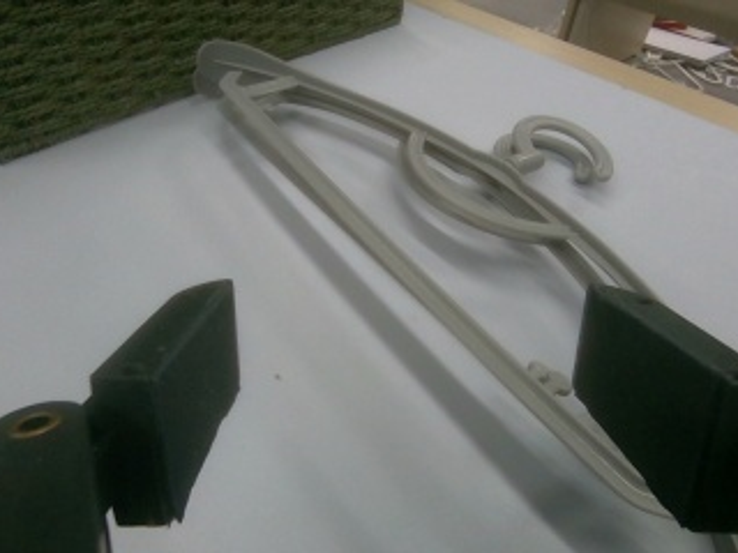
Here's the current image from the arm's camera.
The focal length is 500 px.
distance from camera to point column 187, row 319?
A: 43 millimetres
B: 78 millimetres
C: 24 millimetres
B: 78 millimetres
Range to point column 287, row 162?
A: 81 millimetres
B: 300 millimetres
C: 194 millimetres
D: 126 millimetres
B: 300 millimetres
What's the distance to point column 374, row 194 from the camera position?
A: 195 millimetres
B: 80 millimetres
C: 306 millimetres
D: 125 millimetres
C: 306 millimetres
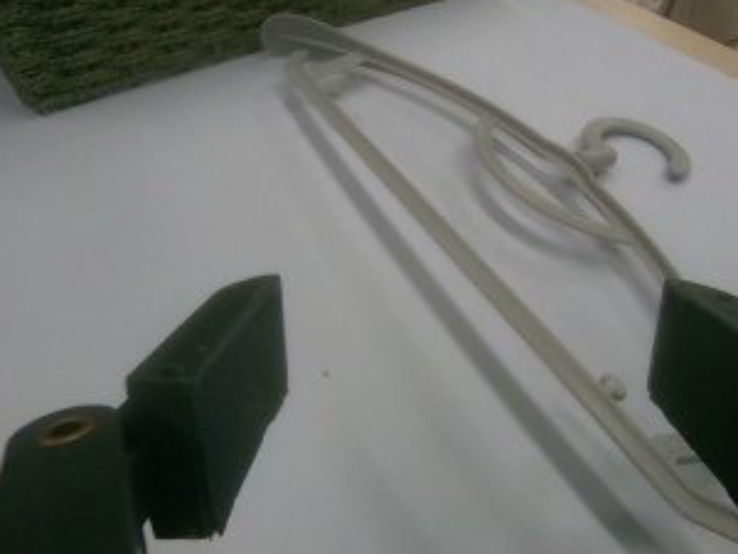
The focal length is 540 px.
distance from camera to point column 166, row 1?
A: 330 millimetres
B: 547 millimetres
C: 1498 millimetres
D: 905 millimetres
A: 330 millimetres
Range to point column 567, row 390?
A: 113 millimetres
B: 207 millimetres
B: 207 millimetres
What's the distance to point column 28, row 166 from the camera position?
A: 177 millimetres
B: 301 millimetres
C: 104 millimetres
B: 301 millimetres
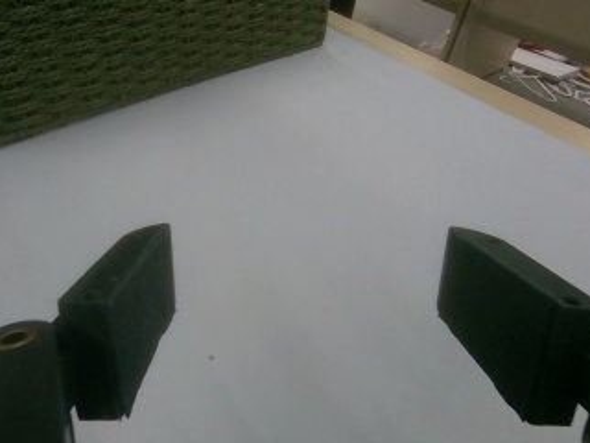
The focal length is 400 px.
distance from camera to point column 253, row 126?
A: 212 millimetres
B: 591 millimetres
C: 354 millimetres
C: 354 millimetres
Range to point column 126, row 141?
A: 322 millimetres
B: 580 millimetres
A: 322 millimetres
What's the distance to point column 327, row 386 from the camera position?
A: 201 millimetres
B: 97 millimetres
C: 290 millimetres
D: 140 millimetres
A: 201 millimetres
